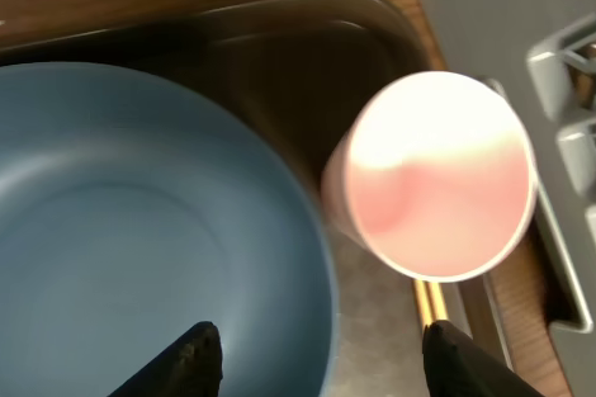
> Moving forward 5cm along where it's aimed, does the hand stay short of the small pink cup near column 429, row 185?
yes
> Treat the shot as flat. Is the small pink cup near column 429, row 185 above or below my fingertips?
Above.
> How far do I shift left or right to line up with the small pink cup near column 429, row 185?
0.054m to the right.
